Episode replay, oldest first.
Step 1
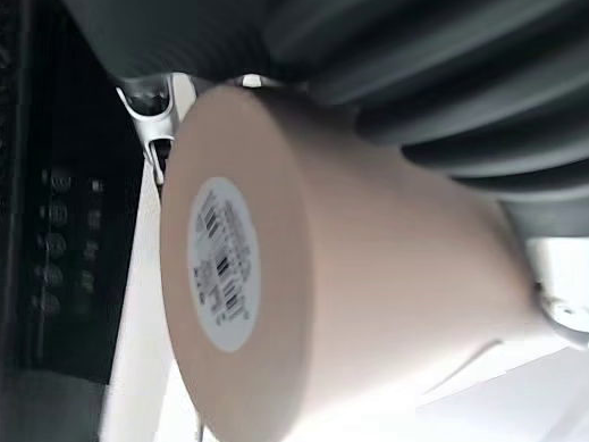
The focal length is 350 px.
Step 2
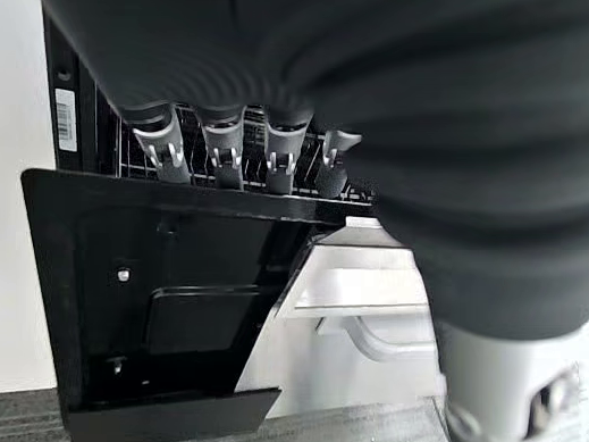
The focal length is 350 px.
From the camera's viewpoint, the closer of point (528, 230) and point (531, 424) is point (528, 230).
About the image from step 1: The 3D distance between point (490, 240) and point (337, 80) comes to 6.0cm.
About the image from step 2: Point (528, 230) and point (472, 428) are 6.9cm apart.
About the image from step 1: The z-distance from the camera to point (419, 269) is 8.1cm.
